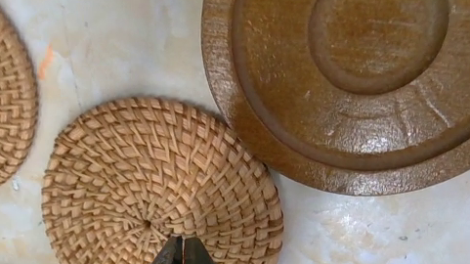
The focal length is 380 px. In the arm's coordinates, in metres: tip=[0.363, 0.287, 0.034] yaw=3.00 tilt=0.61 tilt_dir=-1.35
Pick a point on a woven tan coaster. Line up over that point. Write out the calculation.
Woven tan coaster: at (145, 170)
Spot straight below the gripper: (189, 228)
Gap right in the picture ≈ -0.018 m
Gap up in the picture ≈ 0.023 m
Picture right, in the arm's axes = (cos(yaw), sin(yaw)) = (cos(3.00), sin(3.00)) = (-0.990, 0.141)
Picture up, in the arm's axes = (-sin(yaw), cos(yaw)) = (-0.141, -0.990)
Move = gap right × picture right + gap up × picture up = -0.018 × (-0.990, 0.141) + 0.023 × (-0.141, -0.990) = (0.015, -0.025) m
Target = tip + move = (0.363, 0.287) + (0.015, -0.025) = (0.378, 0.262) m
Distance to move = √(0.015² + (-0.025)²) = 0.029 m
Lined up before the move (within 0.02 m)? 0.029 ≥ 0.02, so no
